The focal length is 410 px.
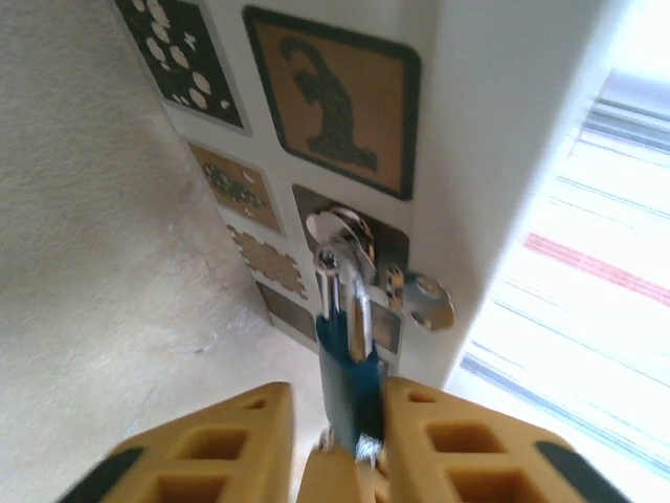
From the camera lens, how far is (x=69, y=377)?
10.8cm

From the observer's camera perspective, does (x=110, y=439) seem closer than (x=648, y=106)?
Yes

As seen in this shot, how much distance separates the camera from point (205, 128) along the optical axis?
89 millimetres

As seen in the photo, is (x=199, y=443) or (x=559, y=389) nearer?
(x=199, y=443)

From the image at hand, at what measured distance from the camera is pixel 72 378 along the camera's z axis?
10.9 centimetres

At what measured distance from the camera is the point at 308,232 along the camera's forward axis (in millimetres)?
92

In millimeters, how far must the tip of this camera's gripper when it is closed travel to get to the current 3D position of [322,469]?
23

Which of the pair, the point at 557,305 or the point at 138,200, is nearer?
the point at 138,200

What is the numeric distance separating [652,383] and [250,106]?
72.9 centimetres

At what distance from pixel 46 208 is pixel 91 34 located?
36 mm

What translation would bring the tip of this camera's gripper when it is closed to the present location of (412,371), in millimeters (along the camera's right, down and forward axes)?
(22, 0, 21)

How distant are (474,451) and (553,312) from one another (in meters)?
0.656

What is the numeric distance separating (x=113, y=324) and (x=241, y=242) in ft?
0.149

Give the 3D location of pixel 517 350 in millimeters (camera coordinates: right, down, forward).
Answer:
(295, 160, 640)

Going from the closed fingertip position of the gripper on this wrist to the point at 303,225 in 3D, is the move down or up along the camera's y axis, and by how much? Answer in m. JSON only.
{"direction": "up", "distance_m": 0.039}

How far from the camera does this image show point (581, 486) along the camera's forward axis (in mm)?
53

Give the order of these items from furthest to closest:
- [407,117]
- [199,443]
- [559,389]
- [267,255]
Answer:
1. [559,389]
2. [267,255]
3. [199,443]
4. [407,117]

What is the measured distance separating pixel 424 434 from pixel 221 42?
0.232 ft

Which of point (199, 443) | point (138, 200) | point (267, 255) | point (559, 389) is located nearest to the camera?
point (199, 443)

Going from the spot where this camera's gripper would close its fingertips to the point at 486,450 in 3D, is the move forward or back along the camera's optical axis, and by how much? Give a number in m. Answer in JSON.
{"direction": "back", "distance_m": 0.025}

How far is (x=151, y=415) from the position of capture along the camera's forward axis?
14.7 centimetres

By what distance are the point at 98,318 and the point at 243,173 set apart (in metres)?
0.057

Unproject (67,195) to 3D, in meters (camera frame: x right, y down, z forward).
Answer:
(-0.056, -0.011, 0.086)

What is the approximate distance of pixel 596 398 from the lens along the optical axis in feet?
1.950

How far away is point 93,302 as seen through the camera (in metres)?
0.104

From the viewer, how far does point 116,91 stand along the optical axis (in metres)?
0.086

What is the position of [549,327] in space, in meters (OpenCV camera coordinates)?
(0.342, 0.123, 0.635)
